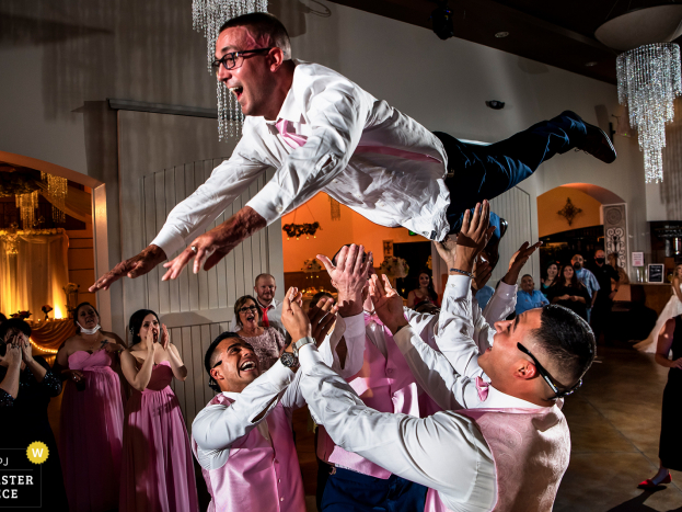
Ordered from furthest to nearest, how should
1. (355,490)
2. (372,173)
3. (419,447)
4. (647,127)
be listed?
(647,127)
(355,490)
(372,173)
(419,447)

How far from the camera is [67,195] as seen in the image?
26.9 ft

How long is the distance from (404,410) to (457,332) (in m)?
0.44

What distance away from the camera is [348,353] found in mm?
2076

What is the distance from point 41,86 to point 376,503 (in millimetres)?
4266

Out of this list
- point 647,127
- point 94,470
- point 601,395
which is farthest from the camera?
point 647,127

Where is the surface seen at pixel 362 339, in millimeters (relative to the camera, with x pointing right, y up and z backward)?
(86, -324, -2057)

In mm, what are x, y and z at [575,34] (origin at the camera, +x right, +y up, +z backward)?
(3323, 3136, -7435)

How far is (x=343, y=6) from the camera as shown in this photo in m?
6.07

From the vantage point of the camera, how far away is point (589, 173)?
8631 millimetres

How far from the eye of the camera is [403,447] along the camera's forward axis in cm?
137

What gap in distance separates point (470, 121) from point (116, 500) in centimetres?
590

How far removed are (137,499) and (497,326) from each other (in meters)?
2.78

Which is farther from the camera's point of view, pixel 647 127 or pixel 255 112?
pixel 647 127

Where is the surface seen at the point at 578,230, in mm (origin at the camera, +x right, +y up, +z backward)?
(5678, 602, -12530)

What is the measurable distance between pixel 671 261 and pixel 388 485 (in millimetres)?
9674

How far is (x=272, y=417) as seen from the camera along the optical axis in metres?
2.35

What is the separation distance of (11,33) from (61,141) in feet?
2.96

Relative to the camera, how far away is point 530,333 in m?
1.44

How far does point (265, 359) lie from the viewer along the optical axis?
3922 millimetres

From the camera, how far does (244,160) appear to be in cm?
165

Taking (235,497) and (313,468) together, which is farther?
(313,468)

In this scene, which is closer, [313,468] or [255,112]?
[255,112]
